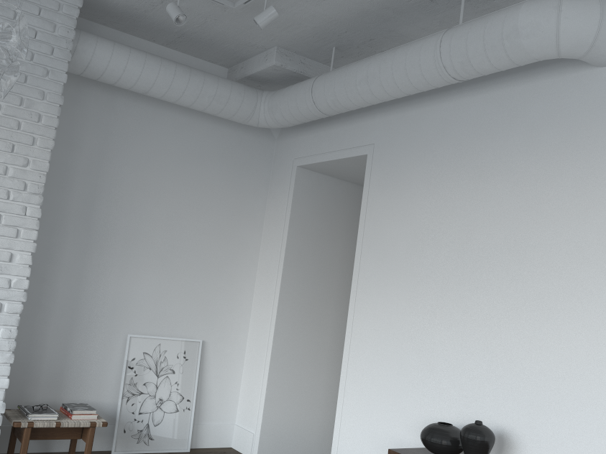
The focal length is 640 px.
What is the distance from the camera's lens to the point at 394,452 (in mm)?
3367

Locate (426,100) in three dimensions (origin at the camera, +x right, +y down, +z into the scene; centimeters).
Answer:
(83, -84, 424)

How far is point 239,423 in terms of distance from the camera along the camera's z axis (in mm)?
5504

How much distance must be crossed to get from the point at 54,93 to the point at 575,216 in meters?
3.26

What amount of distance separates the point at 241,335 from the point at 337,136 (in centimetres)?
193

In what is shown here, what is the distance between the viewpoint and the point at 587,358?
302 cm

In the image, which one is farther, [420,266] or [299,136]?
[299,136]

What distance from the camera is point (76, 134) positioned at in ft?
15.8

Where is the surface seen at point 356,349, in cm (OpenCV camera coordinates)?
(37, 84, 440)

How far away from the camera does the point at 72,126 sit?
4.80 meters

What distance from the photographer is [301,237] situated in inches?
216

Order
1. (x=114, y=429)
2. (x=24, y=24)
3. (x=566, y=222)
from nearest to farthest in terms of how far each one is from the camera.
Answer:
(x=24, y=24)
(x=566, y=222)
(x=114, y=429)

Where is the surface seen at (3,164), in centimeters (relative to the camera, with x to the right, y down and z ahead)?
(-187, -39, 400)

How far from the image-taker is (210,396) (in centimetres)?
542

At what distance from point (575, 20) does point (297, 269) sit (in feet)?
10.2

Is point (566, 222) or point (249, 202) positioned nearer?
point (566, 222)

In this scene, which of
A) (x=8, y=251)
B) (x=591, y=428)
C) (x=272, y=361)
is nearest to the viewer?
(x=591, y=428)

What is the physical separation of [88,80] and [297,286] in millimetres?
2352

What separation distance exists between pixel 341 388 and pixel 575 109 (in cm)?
240

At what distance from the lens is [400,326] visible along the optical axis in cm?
408

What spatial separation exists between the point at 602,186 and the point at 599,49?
2.18 feet

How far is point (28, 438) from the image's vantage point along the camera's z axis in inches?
162

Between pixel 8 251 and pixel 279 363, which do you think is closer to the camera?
pixel 8 251
